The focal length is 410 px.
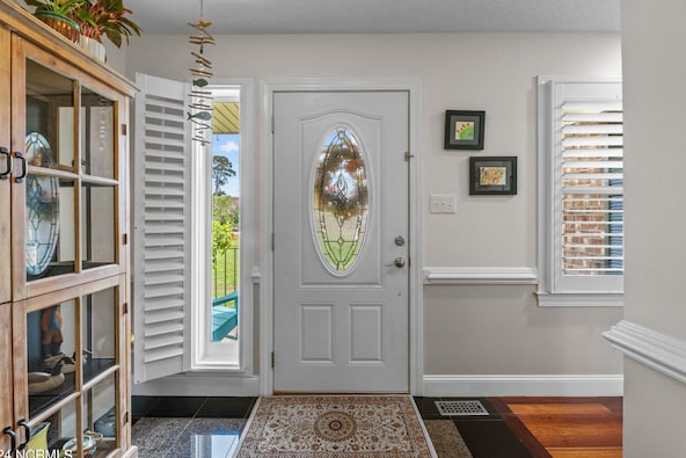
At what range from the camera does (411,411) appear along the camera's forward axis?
260 cm

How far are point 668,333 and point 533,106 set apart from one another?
223 cm

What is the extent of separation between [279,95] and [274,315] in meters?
1.53

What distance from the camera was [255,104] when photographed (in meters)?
2.83

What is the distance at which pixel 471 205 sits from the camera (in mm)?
2846

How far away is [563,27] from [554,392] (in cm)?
248

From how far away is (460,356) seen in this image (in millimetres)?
2860

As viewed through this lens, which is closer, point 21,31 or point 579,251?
point 21,31

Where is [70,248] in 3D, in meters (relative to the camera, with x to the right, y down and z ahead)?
(-1.05, 0.08, 1.57)

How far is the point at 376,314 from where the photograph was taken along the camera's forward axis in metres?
2.85

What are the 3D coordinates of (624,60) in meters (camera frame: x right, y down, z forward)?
(0.77, -0.46, 1.13)

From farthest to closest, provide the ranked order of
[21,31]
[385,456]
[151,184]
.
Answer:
1. [151,184]
2. [385,456]
3. [21,31]

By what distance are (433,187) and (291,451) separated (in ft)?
6.06

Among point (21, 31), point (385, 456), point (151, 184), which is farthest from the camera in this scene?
point (151, 184)

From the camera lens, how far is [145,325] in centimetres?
257

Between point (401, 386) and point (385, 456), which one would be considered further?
point (401, 386)

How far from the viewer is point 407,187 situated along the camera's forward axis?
2.84 meters

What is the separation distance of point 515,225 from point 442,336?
0.93 m

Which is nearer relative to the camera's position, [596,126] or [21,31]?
[21,31]

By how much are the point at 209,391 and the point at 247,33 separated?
2473mm

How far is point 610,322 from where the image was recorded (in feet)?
9.33

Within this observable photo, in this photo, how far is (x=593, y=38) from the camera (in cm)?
284

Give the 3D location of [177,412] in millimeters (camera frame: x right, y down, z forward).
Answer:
(-1052, 1166, 2593)
